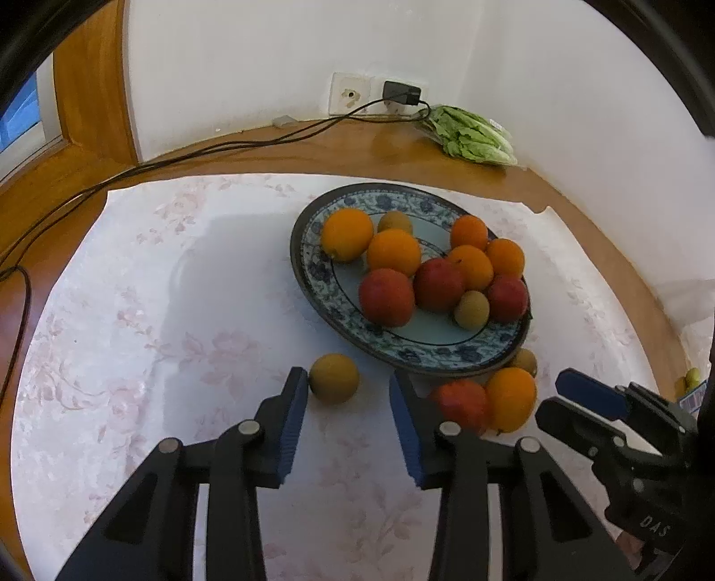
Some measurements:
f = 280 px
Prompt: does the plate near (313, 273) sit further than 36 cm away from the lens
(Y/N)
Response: N.

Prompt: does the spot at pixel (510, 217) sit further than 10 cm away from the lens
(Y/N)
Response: Y.

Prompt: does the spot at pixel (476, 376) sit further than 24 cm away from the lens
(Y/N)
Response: N.

